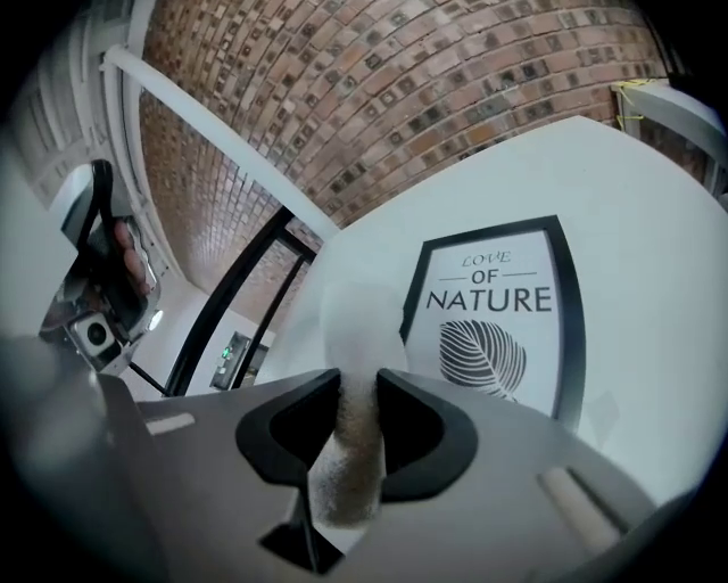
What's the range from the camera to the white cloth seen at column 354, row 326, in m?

Maybe 0.113 m.

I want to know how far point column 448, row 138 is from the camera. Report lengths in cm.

That's 42.1 cm.

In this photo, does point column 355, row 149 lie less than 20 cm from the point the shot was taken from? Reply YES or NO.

NO

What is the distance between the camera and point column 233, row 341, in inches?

Roughly 140.4 in.

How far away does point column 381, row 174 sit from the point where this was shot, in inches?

Around 23.6 in.

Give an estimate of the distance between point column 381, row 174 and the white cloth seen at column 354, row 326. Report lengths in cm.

68.1 cm or so.

